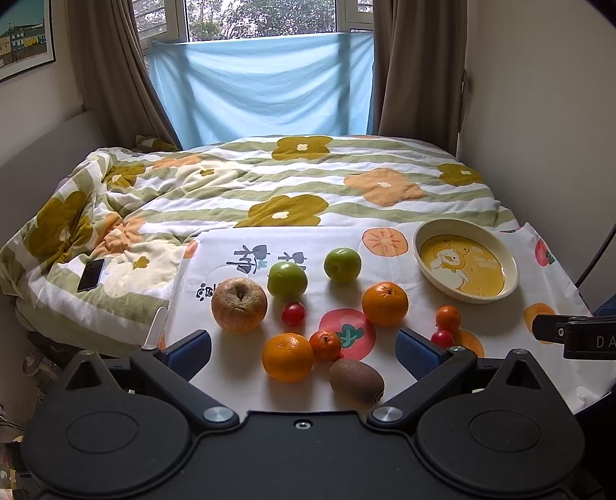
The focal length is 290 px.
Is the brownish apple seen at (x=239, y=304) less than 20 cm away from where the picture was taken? no
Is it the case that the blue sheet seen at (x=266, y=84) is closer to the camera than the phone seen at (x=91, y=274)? no
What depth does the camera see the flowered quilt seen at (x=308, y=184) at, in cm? 98.3 cm
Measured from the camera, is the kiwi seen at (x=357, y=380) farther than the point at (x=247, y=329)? no
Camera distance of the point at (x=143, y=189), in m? 1.019 m
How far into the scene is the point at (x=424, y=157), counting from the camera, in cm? 117.7 cm
